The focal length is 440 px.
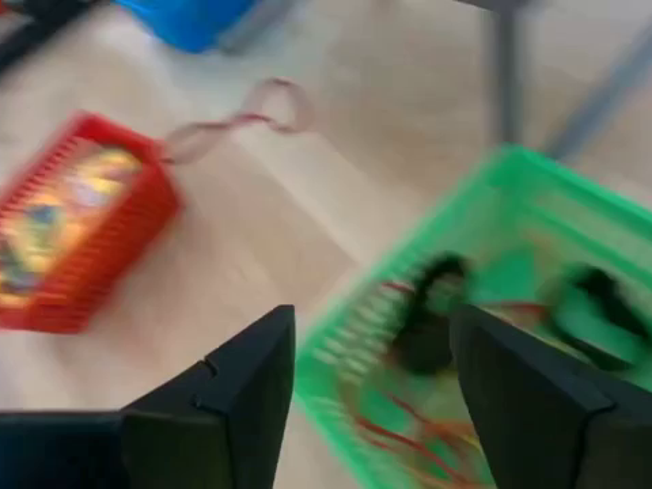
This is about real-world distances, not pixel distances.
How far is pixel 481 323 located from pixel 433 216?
118 millimetres

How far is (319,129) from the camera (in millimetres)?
332

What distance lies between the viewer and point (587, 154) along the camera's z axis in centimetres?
25.2

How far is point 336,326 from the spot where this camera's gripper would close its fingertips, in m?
0.094

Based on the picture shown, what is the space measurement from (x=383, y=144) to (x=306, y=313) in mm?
129

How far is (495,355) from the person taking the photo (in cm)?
8.2

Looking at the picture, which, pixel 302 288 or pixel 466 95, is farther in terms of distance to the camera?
pixel 466 95

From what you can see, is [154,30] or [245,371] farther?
[154,30]

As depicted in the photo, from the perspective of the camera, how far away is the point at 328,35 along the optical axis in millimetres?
387

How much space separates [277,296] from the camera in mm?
271

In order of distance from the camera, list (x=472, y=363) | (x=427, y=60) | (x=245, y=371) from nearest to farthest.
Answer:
(x=245, y=371) → (x=472, y=363) → (x=427, y=60)

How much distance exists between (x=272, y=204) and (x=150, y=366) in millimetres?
132

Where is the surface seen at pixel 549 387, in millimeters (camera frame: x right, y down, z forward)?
(34, 22, 66)

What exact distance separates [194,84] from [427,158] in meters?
0.245

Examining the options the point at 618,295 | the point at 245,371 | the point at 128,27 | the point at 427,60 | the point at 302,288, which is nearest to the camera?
the point at 245,371

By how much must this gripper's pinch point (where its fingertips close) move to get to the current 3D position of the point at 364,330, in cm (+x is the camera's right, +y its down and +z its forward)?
(0.7, 2.2, 10.1)

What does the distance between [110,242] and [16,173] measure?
21.6cm

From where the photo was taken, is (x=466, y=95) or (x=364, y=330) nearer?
(x=364, y=330)

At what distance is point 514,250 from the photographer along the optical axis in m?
0.235

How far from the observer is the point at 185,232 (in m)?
0.322

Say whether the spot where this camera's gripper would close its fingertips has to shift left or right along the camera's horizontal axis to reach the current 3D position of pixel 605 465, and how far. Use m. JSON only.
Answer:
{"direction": "right", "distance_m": 0.024}

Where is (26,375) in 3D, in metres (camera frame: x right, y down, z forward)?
(-0.207, 0.091, 0.302)

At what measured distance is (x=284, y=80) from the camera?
37.4cm

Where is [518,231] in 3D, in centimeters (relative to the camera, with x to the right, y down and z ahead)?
(10.1, -0.7, 22.9)

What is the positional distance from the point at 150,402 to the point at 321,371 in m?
0.150

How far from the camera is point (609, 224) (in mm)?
183

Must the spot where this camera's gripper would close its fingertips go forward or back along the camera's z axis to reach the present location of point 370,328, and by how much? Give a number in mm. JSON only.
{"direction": "forward", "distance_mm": 101}
